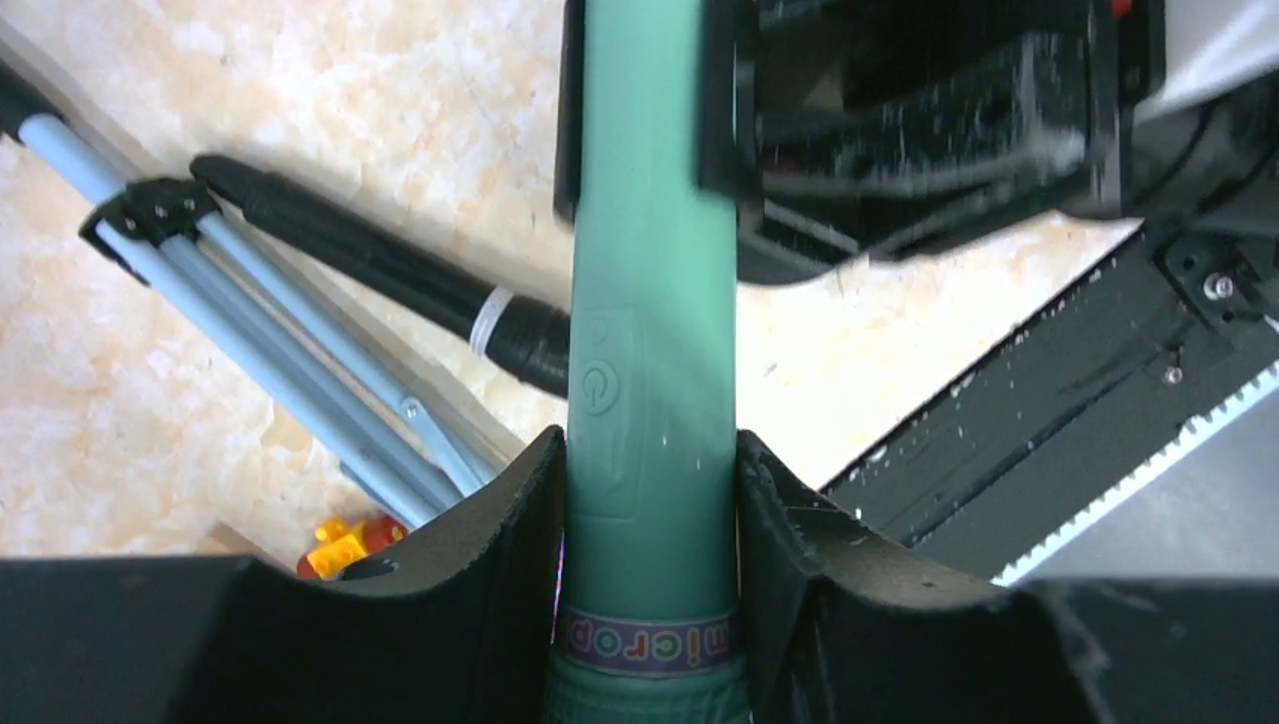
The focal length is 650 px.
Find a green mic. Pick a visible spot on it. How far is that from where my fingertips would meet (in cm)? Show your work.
Where the fingertips would meet: pixel (650, 447), depth ≈ 14.9 cm
Green mic: pixel (649, 227), depth ≈ 11.8 cm
Forward = object depth - fingertip depth = 11.8 - 14.9 = -3.1 cm
Right of the fingertips ≈ 0.0 cm
Down from the fingertips ≈ -4.4 cm
Total distance = sqrt(forward^2 + right^2 + down^2) = sqrt((-3.1)^2 + 0.0^2 + (-4.4)^2) = 5.4 cm
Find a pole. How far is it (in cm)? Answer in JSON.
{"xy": [287, 355], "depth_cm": 33.6}
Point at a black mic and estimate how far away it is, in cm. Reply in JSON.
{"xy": [377, 264], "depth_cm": 32.9}
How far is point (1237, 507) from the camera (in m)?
0.399
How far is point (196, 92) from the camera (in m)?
0.337
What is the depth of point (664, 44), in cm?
12.1
